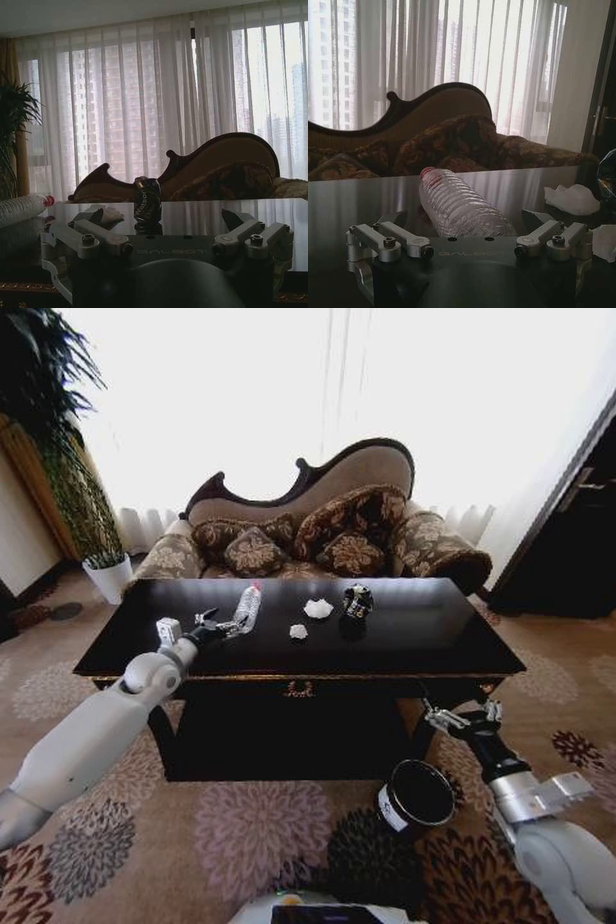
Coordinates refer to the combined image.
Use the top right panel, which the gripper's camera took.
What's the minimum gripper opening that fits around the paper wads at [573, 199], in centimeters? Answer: 4.4 cm
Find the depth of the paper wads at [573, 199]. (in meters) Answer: 0.377 m
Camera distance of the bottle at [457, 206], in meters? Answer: 0.244 m
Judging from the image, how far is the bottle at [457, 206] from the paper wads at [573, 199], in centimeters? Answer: 22.3 cm
